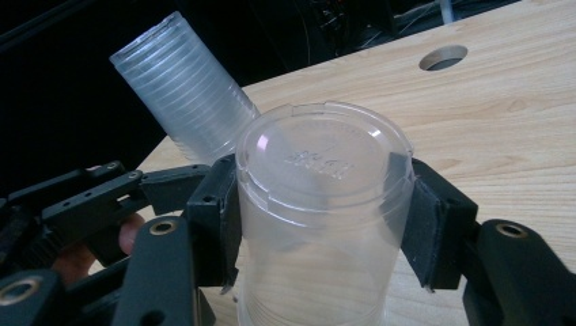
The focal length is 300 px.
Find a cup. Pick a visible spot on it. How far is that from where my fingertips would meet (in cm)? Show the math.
Where the fingertips would meet: at (310, 179), depth ≈ 11.2 cm
Cup: at (314, 279), depth ≈ 7.7 cm
Ahead = object depth − fingertip depth = 7.7 − 11.2 = -3.5 cm
Right of the fingertips ≈ -0.2 cm
Down from the fingertips ≈ 2.4 cm
Distance = √(ahead² + right² + down²) = √((-3.5)² + (-0.2)² + 2.4²) = 4.2 cm
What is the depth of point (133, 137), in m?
1.100
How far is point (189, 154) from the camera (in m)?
0.196
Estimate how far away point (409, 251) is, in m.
0.087
